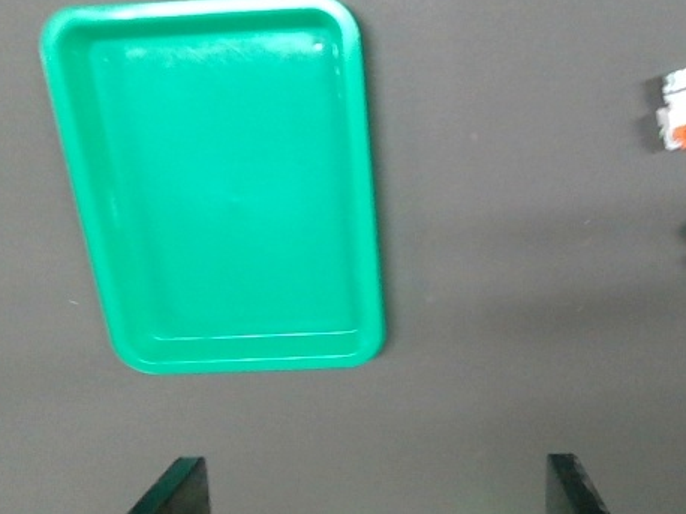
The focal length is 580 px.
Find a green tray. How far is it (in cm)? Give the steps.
Pixel: (210, 114)
Endpoints: (197, 1), (226, 371)
Size in the image = sqrt((226 - 197)^2 + (371 - 1)^2) = 371 px
Real size ≈ 33.3 cm
Depth = focal length * real size / size in the image = 580 * 33.3 / 371 = 52.1 cm
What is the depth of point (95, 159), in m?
0.52
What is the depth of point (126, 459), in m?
0.64
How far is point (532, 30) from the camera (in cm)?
48.8
